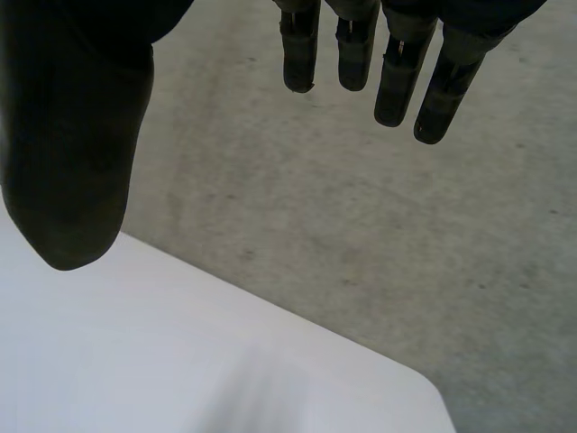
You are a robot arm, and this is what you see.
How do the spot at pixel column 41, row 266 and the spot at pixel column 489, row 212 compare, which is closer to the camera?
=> Of the two, the spot at pixel column 41, row 266 and the spot at pixel column 489, row 212, the one nearest the camera is the spot at pixel column 41, row 266.
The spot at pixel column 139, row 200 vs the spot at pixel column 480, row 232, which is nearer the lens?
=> Between the spot at pixel column 139, row 200 and the spot at pixel column 480, row 232, the one closer to the camera is the spot at pixel column 480, row 232.
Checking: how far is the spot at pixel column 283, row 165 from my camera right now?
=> Looking through the camera, the spot at pixel column 283, row 165 is about 68.4 cm away.
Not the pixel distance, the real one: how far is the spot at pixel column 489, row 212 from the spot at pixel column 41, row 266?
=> The spot at pixel column 489, row 212 and the spot at pixel column 41, row 266 sit about 76.3 cm from each other.
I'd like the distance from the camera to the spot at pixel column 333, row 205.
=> From the lens, the spot at pixel column 333, row 205 is about 68.1 cm away.
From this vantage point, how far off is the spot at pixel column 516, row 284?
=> Looking through the camera, the spot at pixel column 516, row 284 is about 65.2 cm away.
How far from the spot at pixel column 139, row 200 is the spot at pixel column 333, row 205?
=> The estimated distance from the spot at pixel column 139, row 200 to the spot at pixel column 333, row 205 is 40.3 cm.
